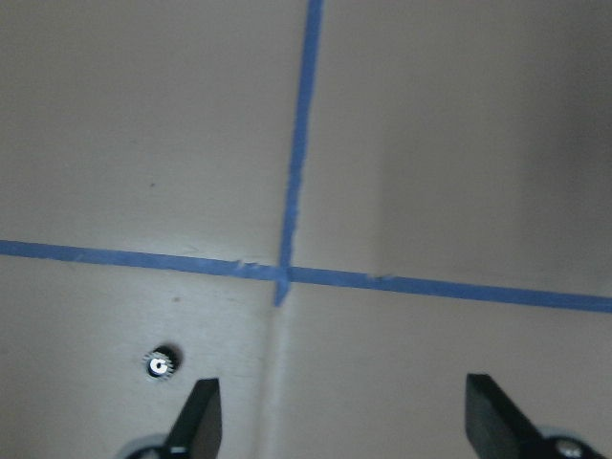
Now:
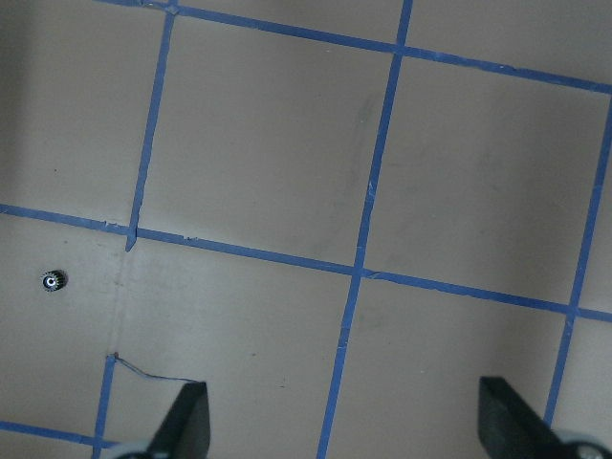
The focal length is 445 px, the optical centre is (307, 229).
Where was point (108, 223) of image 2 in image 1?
[243, 263]
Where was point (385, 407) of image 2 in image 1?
out of view
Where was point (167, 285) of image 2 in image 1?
[346, 357]
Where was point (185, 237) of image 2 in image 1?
[371, 276]
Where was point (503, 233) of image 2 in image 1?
out of view
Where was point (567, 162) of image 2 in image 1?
out of view
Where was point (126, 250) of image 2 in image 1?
[275, 304]
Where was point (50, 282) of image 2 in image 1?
[157, 367]
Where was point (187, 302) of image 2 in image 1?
[380, 383]
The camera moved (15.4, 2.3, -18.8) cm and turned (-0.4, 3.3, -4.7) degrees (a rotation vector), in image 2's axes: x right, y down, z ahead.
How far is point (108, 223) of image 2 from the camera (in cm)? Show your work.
In image 1: (243, 263)
Lens distortion: small
Without the rotation = (243, 263) rotated by (0.4, -3.3, 4.7) degrees = (214, 254)
Disparity in x = 214 - 108 = 106 px
Pixels from centre = 214 - 307 = -93 px
Depth = (focal length · move right - pixels from centre · move ahead) / disparity = (445 · 15.4 - (-93) · (-18.8)) / 106 = (6853 - 1748.4) / 106 = 5104.6 / 106 = 48.2 cm
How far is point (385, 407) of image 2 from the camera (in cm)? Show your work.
In image 1: out of view, so can't triangulate
Depth by eye ≈ 49.2 cm
